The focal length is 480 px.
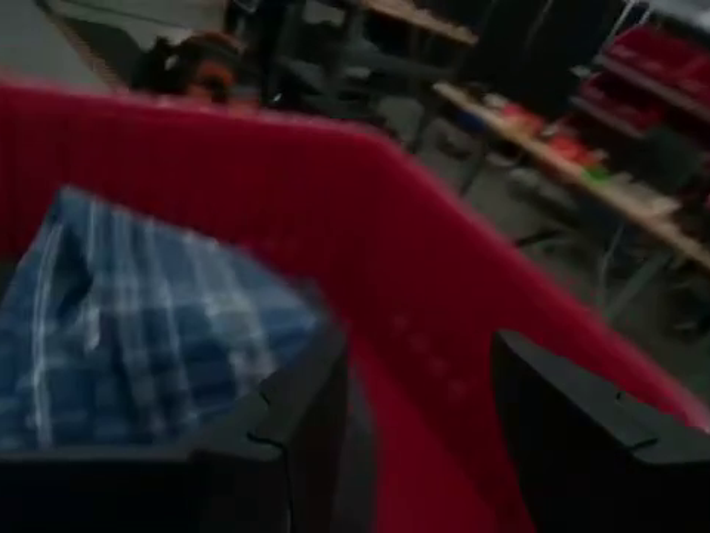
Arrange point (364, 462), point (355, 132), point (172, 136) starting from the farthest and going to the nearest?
1. point (355, 132)
2. point (172, 136)
3. point (364, 462)

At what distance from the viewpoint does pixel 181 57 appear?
2292mm

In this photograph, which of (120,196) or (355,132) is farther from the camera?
(355,132)

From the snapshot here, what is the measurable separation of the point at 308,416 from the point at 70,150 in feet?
1.09

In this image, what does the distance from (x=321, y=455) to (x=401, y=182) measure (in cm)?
39.2

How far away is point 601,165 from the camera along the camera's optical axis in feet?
8.19

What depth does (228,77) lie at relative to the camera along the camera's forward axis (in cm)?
233.7

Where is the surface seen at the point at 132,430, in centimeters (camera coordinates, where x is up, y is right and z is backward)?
(-7.9, -10.7, -23.5)

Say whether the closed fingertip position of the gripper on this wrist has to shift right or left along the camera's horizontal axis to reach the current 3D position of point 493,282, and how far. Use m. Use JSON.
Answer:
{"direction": "right", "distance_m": 0.102}

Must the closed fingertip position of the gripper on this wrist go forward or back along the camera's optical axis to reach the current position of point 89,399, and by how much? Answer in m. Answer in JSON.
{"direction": "forward", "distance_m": 0.127}

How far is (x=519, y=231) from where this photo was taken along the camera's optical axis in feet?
11.06

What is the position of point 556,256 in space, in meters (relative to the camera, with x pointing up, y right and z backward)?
(0.067, 1.392, -3.224)

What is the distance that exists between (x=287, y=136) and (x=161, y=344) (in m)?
0.26

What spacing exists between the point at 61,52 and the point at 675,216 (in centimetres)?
339.1

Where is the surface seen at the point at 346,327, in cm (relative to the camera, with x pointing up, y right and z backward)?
(-6.8, -0.8, -53.4)

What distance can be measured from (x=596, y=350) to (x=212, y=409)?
0.28 meters

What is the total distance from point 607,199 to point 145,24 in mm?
3442

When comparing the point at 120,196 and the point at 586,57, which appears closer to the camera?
the point at 120,196

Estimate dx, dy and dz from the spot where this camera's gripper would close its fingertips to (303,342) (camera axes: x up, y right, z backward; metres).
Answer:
(-0.022, -0.044, -0.156)

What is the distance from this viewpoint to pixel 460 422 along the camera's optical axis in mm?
449

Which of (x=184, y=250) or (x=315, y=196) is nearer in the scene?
(x=184, y=250)

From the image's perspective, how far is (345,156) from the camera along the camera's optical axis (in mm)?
483

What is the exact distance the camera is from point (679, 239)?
6.656 feet

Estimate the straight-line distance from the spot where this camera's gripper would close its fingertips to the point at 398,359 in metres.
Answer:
0.39

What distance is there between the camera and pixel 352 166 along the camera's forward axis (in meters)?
0.48

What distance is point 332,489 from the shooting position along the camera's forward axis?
0.290 feet

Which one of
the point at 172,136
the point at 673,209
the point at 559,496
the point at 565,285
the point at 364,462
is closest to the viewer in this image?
the point at 559,496
